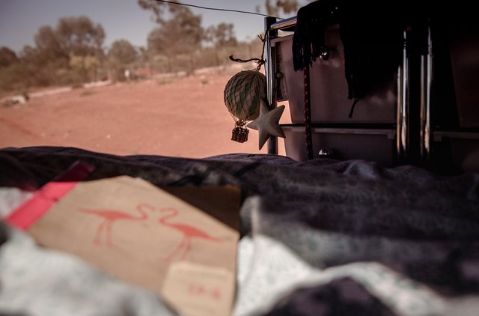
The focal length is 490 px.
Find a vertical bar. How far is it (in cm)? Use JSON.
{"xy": [270, 73], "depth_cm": 99.1}
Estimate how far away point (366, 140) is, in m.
0.842
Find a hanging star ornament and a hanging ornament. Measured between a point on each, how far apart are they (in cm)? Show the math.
Hanging star ornament: at (268, 123), depth: about 95.5 cm
Hanging ornament: at (245, 100), depth: about 97.5 cm
Difference across the image: about 6.5 cm
Depth difference = 97.5 - 95.5 = 2.0 cm
Distance = sqrt(difference across the image^2 + depth difference^2) = sqrt(6.5^2 + 2.0^2) = 6.8 cm
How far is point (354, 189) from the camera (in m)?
0.582
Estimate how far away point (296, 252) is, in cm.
50.0
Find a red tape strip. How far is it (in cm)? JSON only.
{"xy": [48, 196], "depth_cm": 52.5}
